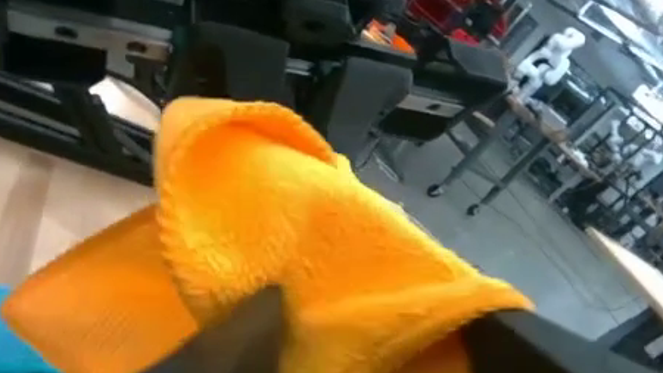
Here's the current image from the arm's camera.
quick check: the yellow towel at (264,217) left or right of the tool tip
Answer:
left
